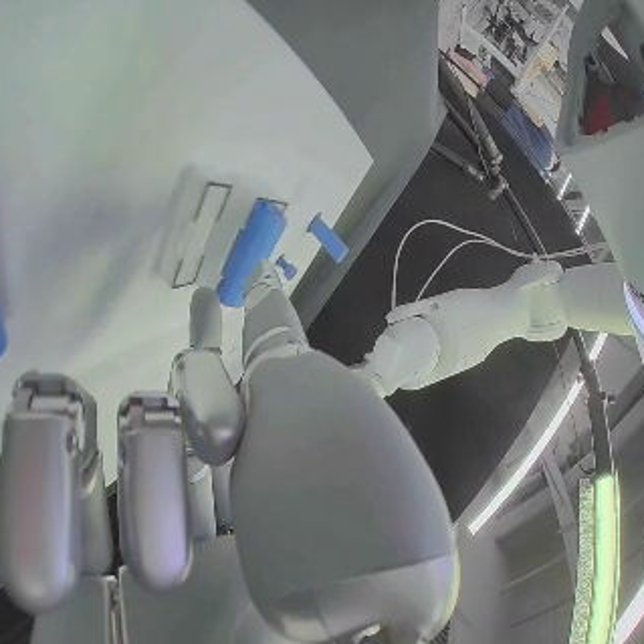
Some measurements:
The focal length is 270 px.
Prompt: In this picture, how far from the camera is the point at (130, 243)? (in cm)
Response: ~10.6 centimeters.

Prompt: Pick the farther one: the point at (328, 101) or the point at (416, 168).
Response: The point at (416, 168).

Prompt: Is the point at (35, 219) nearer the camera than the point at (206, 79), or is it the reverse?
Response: The point at (35, 219).

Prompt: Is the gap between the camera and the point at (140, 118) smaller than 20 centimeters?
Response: Yes.

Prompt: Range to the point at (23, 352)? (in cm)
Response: ~7.2 centimeters.

